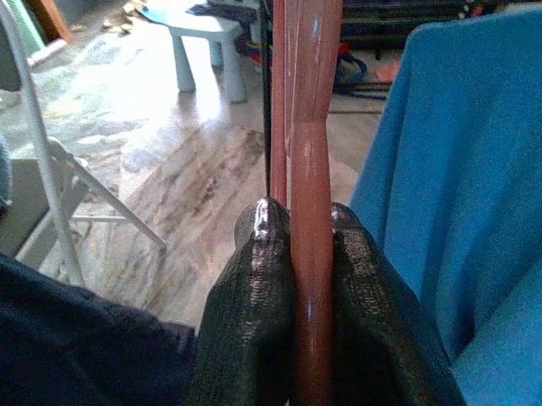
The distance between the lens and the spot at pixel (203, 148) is 1.153 meters.
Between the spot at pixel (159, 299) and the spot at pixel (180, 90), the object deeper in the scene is the spot at pixel (180, 90).
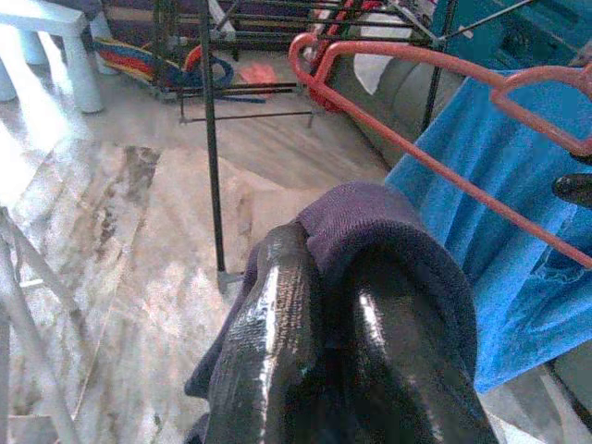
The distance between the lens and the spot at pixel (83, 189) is 0.960 meters.
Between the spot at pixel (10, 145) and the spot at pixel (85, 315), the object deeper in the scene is the spot at pixel (10, 145).
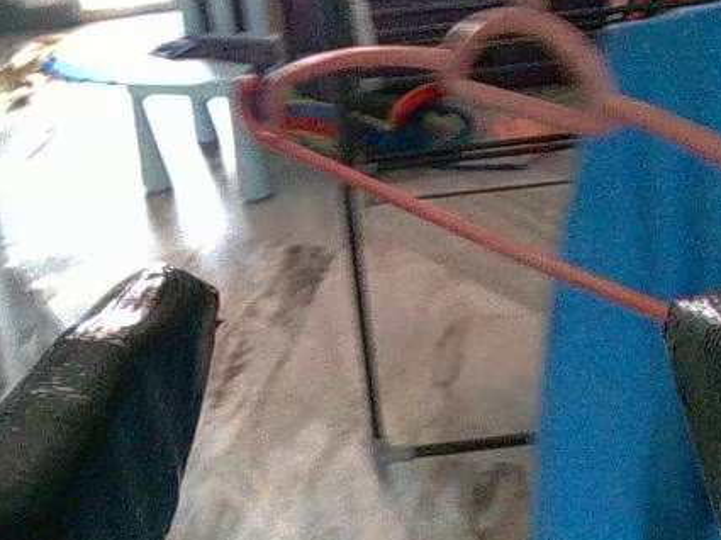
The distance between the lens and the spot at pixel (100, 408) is 0.065 meters.
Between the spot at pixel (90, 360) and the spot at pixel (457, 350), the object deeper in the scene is the spot at pixel (457, 350).
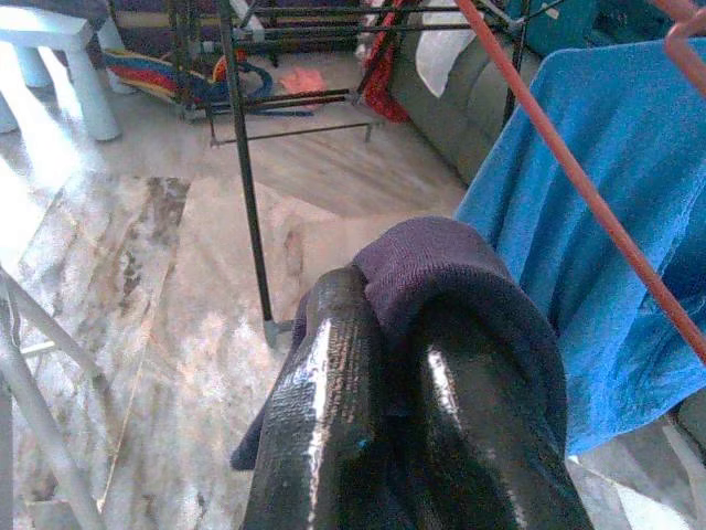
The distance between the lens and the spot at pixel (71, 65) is 0.998 meters.
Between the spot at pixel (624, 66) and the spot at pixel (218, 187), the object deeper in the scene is the spot at pixel (218, 187).
